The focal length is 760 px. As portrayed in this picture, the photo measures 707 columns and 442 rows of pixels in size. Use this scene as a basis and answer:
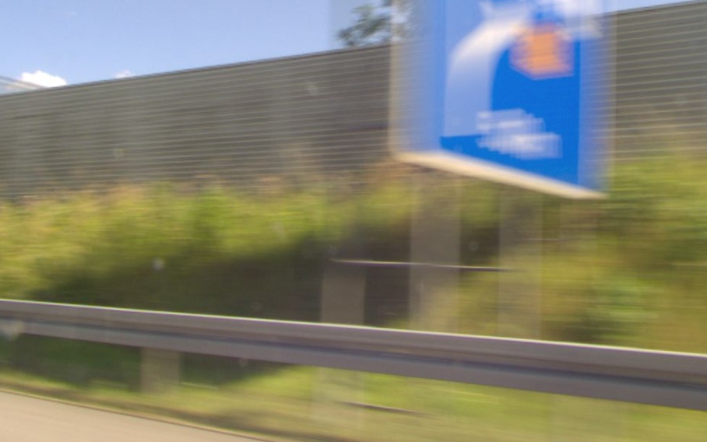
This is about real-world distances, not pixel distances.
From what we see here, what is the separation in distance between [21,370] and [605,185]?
790 centimetres

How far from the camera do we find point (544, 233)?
1050cm

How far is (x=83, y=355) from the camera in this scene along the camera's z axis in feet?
35.4

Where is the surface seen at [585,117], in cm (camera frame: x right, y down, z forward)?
(308, -131, 994)

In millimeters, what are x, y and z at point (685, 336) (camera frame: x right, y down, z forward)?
(3451, 1154, 7756)

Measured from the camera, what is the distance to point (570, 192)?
9.39 meters

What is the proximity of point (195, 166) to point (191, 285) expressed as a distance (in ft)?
15.4

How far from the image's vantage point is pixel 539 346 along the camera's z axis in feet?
15.0

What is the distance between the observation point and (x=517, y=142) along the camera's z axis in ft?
26.3

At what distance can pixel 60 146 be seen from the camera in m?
18.7

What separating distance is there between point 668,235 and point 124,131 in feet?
40.4

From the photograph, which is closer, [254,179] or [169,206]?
[169,206]

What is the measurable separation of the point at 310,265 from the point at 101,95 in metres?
8.99

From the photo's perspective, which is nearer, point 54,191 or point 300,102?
point 300,102

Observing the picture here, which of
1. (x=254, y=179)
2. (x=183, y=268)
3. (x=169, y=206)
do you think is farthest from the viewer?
(x=254, y=179)

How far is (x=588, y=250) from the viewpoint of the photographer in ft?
31.6

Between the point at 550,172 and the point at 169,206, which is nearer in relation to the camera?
the point at 550,172

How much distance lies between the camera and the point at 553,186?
889 centimetres

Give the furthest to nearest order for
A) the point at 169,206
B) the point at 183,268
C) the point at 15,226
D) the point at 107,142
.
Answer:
1. the point at 107,142
2. the point at 15,226
3. the point at 169,206
4. the point at 183,268

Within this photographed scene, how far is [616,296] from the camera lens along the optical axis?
8.32m

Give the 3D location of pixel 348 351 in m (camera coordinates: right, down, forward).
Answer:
(-0.03, 0.90, 5.49)

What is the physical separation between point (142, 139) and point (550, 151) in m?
10.9

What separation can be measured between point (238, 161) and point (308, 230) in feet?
13.8
